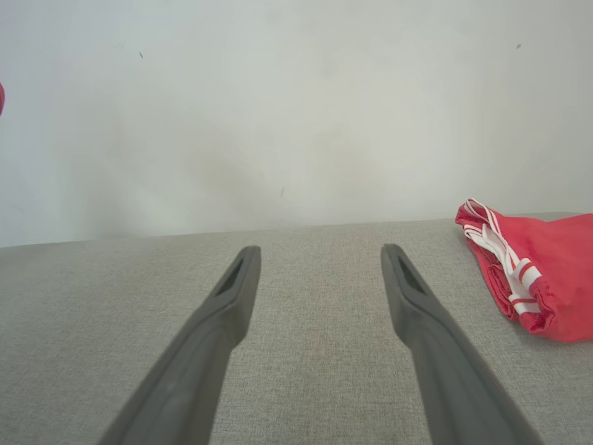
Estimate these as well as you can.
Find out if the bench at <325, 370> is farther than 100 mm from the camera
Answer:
yes
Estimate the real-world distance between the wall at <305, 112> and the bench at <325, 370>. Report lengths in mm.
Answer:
411 mm
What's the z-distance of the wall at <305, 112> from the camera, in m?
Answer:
0.498 m
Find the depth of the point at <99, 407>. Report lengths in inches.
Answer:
7.9 in
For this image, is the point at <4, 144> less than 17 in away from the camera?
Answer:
no
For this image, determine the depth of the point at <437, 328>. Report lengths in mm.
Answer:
68 mm
